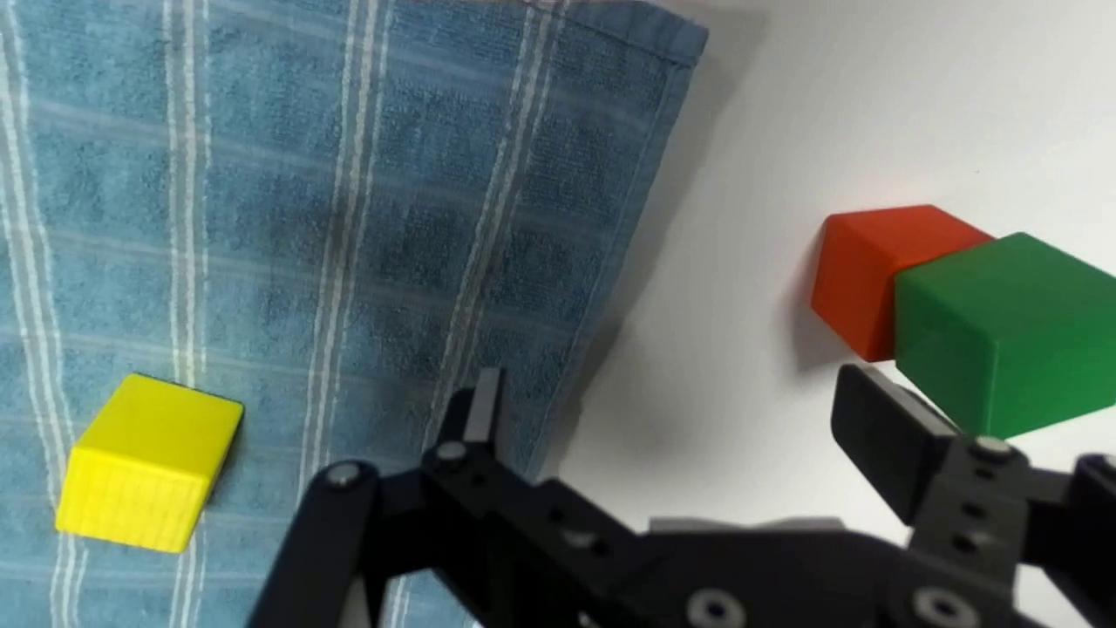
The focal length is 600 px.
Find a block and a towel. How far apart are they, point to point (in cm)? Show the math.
Block: at (153, 443), depth ≈ 24.3 cm
Towel: at (327, 181), depth ≈ 23.5 cm
Offset in the image plane ≈ 12.8 cm
Depth offset = 24.3 - 23.5 = 0.8 cm
Distance = sqrt(offset in the image plane^2 + depth offset^2) = sqrt(12.8^2 + 0.8^2) = 12.8 cm
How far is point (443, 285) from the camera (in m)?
0.262
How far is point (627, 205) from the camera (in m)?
0.248
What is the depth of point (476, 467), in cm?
11.0
